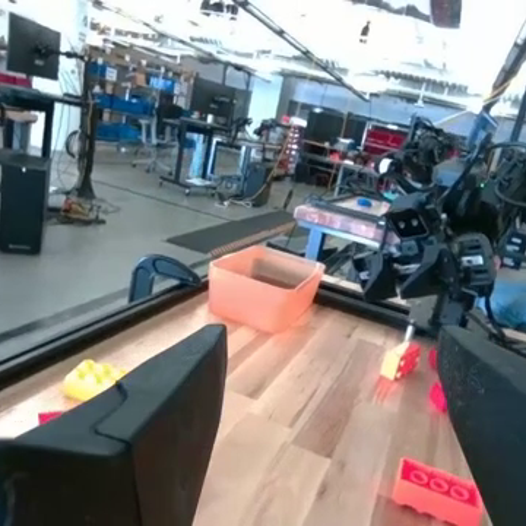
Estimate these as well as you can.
Euclidean distance, fingertips → the block at (x=92, y=377)? (in mm) Leave out the unit.
368
